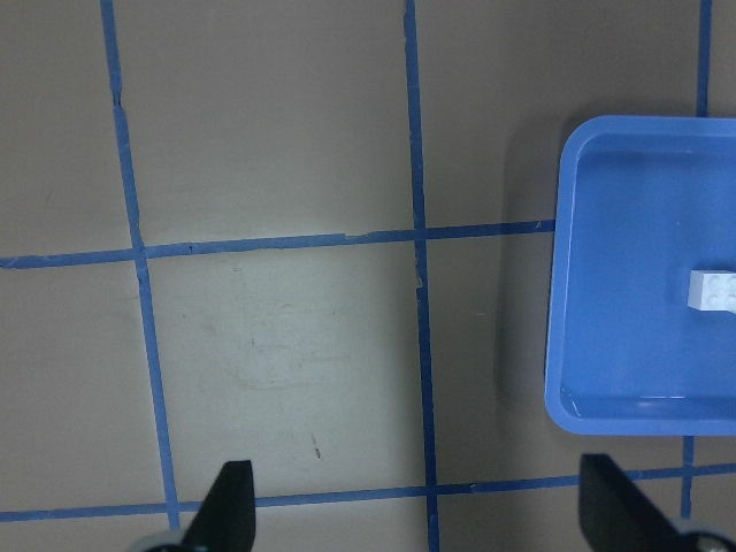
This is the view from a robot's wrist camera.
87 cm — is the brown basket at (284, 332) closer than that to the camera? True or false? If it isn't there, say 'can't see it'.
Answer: can't see it
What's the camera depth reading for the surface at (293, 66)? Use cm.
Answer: 43.3
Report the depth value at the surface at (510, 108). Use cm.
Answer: 44.2
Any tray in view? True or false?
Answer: true
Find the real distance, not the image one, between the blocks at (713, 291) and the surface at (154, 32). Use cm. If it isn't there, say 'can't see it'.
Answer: 51.2
